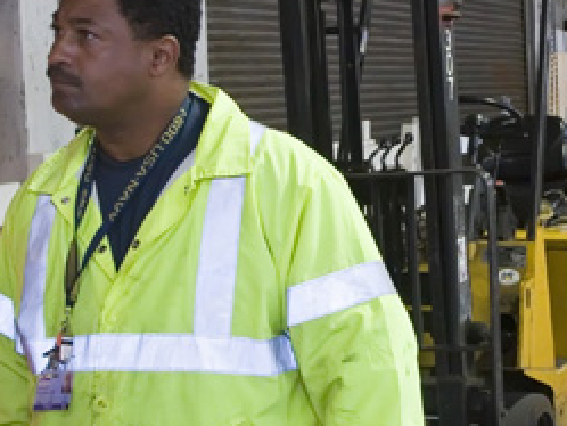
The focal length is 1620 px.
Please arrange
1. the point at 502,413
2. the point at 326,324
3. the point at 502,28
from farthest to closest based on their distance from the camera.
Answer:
the point at 502,28
the point at 502,413
the point at 326,324

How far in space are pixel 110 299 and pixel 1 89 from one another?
487 centimetres

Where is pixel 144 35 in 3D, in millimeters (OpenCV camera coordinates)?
(-232, -295, 2717)

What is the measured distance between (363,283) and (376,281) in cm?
4

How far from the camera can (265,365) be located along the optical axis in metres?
2.59

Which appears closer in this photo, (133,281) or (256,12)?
(133,281)

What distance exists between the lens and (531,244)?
727 centimetres

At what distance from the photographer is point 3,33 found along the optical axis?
725 centimetres

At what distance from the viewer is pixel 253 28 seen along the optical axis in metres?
9.81

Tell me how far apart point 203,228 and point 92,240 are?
0.24m

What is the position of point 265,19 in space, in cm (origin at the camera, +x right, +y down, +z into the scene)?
(-11, -118, 996)

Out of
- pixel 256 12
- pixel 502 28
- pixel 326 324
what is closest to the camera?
pixel 326 324

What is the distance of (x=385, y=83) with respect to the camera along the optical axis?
38.8 ft

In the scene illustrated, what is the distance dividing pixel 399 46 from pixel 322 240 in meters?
9.70

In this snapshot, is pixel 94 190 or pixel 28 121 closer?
pixel 94 190

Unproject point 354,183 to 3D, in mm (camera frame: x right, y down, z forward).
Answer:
(302, -126, 6969)

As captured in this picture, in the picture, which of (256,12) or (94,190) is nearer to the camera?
(94,190)

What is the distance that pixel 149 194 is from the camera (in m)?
2.75

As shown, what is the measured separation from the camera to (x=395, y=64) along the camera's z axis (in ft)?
39.5

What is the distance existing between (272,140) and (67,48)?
0.37m

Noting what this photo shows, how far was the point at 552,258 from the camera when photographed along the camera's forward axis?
25.3 ft

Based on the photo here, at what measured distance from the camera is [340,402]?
2.56 metres

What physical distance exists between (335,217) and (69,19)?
0.57 meters
